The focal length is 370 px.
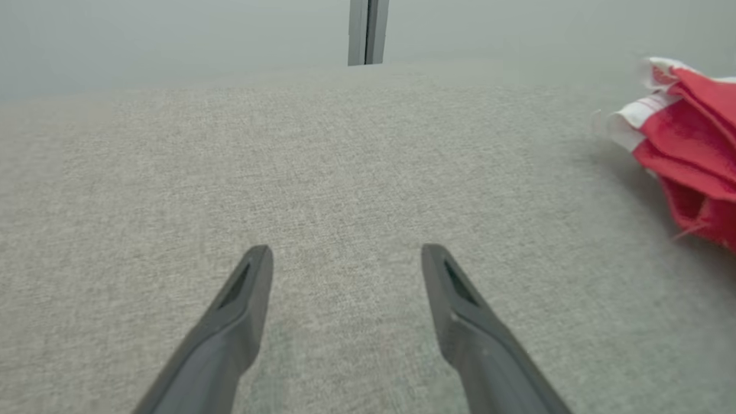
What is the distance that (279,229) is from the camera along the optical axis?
0.156 meters

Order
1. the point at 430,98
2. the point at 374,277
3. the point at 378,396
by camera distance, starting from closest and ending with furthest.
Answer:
the point at 378,396 → the point at 374,277 → the point at 430,98

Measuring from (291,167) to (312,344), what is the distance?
10.0 centimetres

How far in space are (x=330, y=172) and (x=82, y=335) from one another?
0.121 metres

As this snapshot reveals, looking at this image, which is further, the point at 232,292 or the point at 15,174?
the point at 15,174

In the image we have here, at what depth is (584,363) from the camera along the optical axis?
0.397 feet

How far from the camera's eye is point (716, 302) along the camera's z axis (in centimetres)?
14.4

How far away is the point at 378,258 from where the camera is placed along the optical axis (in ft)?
0.484

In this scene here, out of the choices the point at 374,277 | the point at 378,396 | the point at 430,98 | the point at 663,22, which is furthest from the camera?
the point at 663,22

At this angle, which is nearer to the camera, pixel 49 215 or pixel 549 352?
pixel 549 352

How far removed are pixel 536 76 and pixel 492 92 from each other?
69 millimetres

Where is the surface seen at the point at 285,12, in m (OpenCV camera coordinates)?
(-0.121, -0.285, 0.557)

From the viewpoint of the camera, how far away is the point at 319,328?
0.123 m

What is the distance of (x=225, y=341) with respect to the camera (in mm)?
73

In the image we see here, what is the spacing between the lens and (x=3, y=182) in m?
0.175

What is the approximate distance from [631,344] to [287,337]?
0.387 feet

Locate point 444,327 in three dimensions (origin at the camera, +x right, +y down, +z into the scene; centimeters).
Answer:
(1.7, 2.7, 8.2)

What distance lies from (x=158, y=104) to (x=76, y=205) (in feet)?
0.381

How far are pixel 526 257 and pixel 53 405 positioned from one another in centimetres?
16.9

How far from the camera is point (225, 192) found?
0.174 metres

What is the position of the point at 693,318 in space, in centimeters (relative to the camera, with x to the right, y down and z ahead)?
(12.2, 4.2, 13.7)

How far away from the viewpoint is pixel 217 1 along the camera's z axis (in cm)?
51.8

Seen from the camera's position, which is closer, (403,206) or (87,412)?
(87,412)
